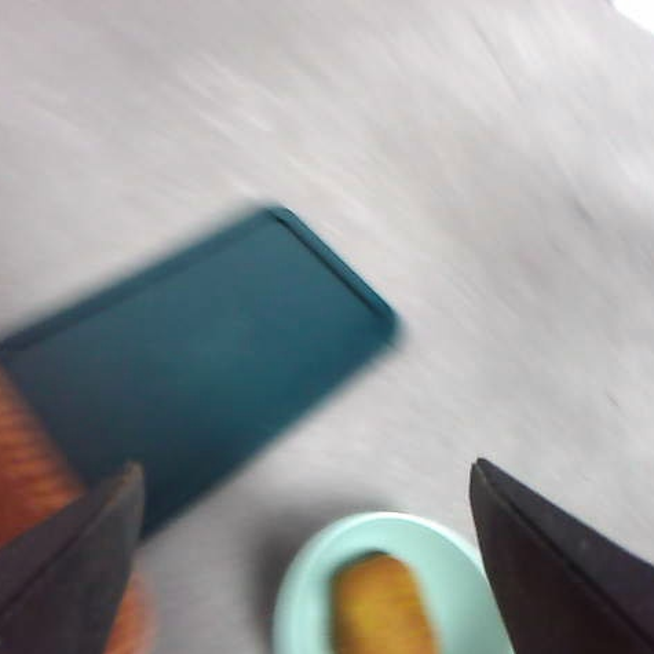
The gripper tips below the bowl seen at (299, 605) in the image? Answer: No.
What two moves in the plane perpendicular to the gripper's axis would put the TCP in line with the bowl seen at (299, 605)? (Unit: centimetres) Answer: The sideways and vertical offset from the gripper's axis to the bowl seen at (299, 605) is 0.7 centimetres left and 19.6 centimetres down.
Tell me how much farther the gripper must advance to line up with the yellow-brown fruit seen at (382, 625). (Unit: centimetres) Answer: Depth-wise, along the approach, the yellow-brown fruit seen at (382, 625) lies in front of the fingers by 13.9 centimetres.
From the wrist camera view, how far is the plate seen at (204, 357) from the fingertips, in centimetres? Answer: The plate seen at (204, 357) is located 30.9 centimetres from the end effector's fingertips.
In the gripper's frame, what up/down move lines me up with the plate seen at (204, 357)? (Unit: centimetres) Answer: In the gripper frame, the vertical correction needed to align with the plate seen at (204, 357) is 9.5 centimetres down.
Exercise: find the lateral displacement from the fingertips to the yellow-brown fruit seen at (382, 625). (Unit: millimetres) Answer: The left/right displacement of the yellow-brown fruit seen at (382, 625) relative to the tool tip is 36 millimetres right.
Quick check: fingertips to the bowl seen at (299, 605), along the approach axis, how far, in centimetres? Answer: Depth-wise, along the approach, the bowl seen at (299, 605) lies in front of the fingers by 16.9 centimetres.
